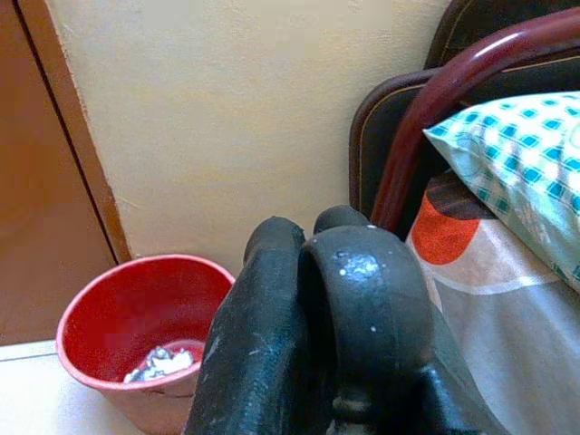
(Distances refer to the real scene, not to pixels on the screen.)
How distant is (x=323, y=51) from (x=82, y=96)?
35.5cm

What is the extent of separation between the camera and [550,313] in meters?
0.346

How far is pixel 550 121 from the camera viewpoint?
38.0 cm

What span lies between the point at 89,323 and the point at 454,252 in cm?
62.3

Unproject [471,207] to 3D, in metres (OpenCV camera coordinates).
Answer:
(0.221, -0.004, 0.445)

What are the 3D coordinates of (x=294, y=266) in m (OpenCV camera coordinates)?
(0.001, 0.011, 0.070)

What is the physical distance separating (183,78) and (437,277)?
17.64 inches

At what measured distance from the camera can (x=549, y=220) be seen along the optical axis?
0.341 metres

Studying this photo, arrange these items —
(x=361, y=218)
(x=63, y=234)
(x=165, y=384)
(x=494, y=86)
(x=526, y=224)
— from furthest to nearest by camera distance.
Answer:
(x=63, y=234) > (x=165, y=384) > (x=494, y=86) > (x=526, y=224) > (x=361, y=218)

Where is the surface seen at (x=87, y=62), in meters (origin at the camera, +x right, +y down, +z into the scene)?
(-0.278, -0.203, 0.495)

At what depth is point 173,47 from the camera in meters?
0.497

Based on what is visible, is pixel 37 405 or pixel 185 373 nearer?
pixel 185 373

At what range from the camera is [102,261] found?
0.729m

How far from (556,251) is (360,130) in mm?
314

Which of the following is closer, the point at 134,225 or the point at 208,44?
the point at 208,44

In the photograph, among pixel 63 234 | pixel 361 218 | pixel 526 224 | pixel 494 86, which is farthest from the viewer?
pixel 63 234

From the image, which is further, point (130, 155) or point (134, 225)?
point (134, 225)

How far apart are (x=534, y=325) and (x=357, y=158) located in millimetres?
338

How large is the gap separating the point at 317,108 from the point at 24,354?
2.785ft

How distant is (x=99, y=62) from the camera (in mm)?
497

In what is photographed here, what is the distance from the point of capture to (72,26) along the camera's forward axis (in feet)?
1.531

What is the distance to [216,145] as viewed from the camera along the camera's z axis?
597 mm

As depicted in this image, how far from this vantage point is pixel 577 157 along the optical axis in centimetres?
33.9
